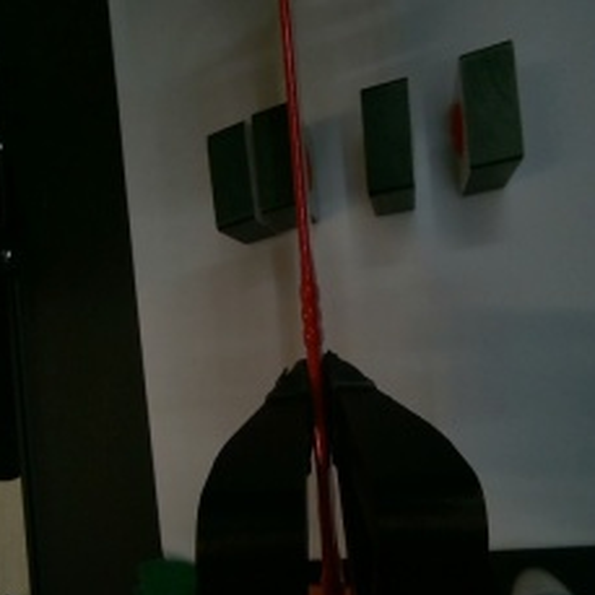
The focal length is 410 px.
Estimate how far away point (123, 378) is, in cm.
27.2
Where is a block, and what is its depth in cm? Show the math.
Position in the image: (385, 107)
Endpoints: (364, 148), (411, 145)
Apparent span = √((411 - 364)² + (148 - 145)²) = 47 px
Actual span ≈ 2.0 cm
Depth = focal length × actual span / apparent span = 410 × 2.0 / 47 = 17.4 cm
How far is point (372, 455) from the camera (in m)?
0.081
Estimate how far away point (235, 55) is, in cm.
24.9
